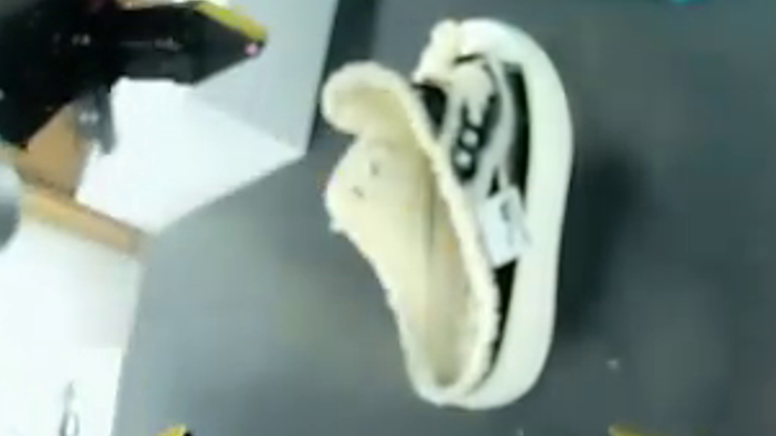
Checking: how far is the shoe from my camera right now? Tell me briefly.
Roughly 0.264 metres from the viewpoint.
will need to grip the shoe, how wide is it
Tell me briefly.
I'd estimate 0.141 metres.
